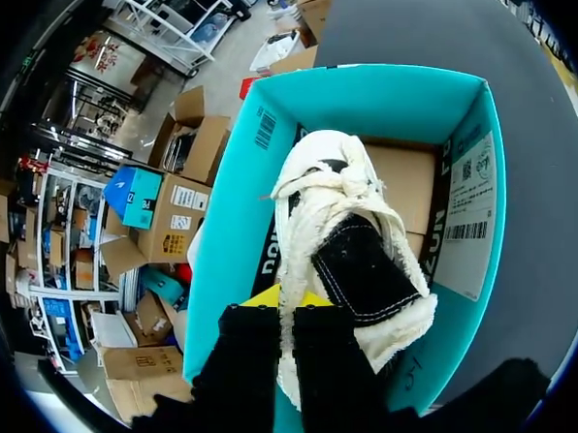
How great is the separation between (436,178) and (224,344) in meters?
0.270

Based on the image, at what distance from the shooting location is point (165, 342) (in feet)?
3.147

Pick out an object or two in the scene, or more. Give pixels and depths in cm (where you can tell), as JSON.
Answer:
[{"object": "teal walls", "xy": [233, 208], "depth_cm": 19.0}, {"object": "shoe", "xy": [349, 236]}]

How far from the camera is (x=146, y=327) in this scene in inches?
37.36

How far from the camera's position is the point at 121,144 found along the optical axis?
2484 millimetres

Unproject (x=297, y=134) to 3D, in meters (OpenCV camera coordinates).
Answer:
(0.011, -0.105, 0.246)

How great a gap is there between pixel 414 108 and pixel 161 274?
149.1 cm

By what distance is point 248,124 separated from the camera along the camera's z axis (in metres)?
0.183

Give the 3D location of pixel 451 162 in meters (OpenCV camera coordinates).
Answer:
(0.179, -0.059, 0.168)

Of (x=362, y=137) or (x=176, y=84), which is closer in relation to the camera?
(x=362, y=137)

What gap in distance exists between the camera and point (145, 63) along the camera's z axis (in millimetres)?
1826

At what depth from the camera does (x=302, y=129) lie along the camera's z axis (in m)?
0.252

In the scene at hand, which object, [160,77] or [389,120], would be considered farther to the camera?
[160,77]

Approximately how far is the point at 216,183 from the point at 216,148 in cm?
115.2

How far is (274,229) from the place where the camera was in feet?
0.797

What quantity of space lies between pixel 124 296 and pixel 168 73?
316.8cm

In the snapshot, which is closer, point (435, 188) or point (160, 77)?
point (435, 188)

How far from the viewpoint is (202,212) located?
1.160 metres
